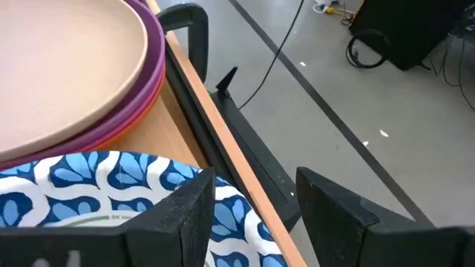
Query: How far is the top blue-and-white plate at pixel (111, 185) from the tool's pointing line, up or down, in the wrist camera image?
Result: Offset is 1.6 cm down.
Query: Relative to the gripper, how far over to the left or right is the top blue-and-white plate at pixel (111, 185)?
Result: 7.9 cm to the left or so.
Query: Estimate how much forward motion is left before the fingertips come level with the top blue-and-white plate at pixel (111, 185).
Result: About 1.7 cm along the axis.
